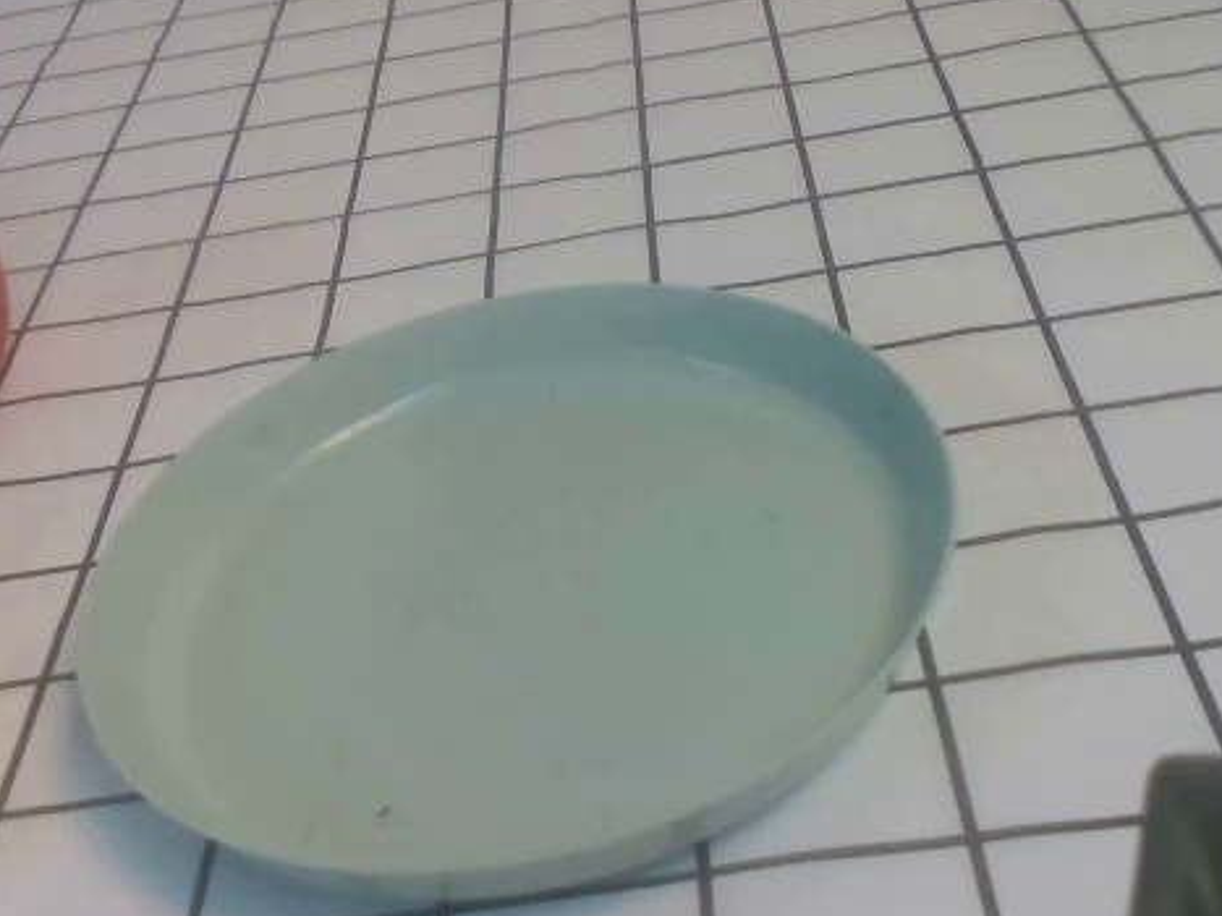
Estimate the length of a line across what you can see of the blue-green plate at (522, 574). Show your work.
Physical size: about 19.6 cm
Opposite edges: (81, 694), (954, 496)
Size in pixels = sqrt((954 - 81)^2 + (694 - 496)^2) = 895 px
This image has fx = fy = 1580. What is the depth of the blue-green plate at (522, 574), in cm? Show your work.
Depth = focal length * physical size / size in pixels = 1580 * 19.6 / 895 = 34.6 cm
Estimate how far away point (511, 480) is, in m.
0.402
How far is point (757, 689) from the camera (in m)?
0.337
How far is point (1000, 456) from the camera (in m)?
0.390
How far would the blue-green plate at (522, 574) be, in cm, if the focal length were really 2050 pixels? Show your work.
Depth = focal length * physical size / size in pixels = 2050 * 19.6 / 895 = 44.9 cm
